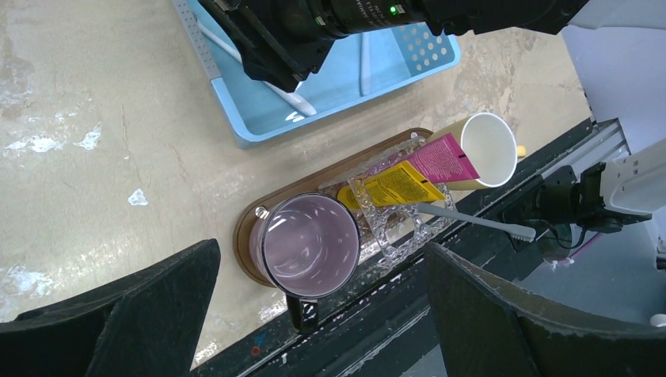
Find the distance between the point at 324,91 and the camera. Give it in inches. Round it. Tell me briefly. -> Roughly 17 in.
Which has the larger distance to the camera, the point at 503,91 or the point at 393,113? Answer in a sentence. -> That's the point at 503,91.
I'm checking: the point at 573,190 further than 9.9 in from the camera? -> yes
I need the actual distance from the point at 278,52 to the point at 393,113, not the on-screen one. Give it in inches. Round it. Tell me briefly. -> ~10 in
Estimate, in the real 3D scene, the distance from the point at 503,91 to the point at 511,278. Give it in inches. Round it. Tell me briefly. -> About 12 in.
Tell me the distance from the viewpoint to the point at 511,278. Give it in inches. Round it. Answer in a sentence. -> The camera is 20 in from the point at 511,278.
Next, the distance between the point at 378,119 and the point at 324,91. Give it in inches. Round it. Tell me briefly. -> Straight line: 3 in.
